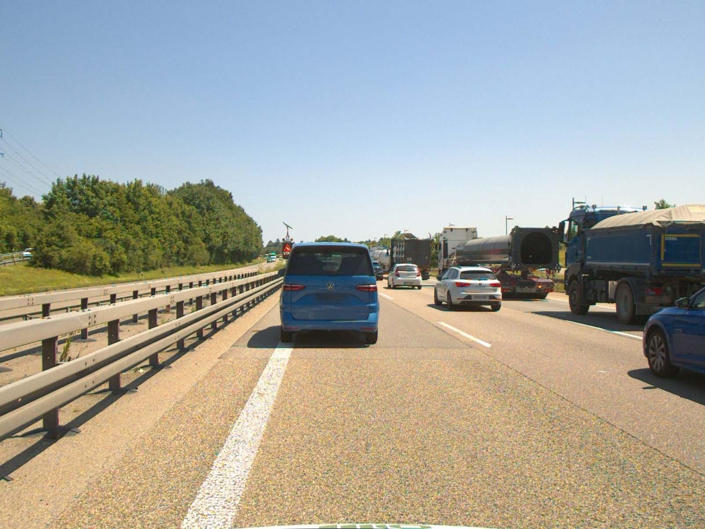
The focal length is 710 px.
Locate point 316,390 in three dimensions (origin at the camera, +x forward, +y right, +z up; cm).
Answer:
(861, -44, -145)

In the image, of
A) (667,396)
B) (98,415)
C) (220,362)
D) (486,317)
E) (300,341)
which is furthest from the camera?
(486,317)

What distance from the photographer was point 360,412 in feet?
24.0

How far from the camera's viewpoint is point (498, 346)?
13300mm

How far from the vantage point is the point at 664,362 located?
32.6 feet

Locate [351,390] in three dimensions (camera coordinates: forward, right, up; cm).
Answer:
(858, -1, -145)

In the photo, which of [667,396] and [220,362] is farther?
[220,362]

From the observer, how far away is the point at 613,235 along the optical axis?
65.5ft

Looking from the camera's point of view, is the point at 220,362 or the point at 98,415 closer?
the point at 98,415

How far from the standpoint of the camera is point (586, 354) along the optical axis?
12.2 meters

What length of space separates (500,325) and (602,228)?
16.5 ft

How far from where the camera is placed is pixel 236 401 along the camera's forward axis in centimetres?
782

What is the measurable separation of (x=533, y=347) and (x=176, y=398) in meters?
7.43

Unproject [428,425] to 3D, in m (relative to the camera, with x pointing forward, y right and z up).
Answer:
(6.78, 0.72, -1.45)

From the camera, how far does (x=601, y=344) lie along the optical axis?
45.0 feet

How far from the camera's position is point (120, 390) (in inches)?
324

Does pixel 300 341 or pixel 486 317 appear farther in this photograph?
pixel 486 317

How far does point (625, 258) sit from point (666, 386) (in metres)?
10.8

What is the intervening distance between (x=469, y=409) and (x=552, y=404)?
995 mm

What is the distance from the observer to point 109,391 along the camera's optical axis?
822cm

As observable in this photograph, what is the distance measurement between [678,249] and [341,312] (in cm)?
946

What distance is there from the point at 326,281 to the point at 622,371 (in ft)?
16.8

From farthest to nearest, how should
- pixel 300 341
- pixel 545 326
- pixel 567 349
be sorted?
pixel 545 326, pixel 300 341, pixel 567 349
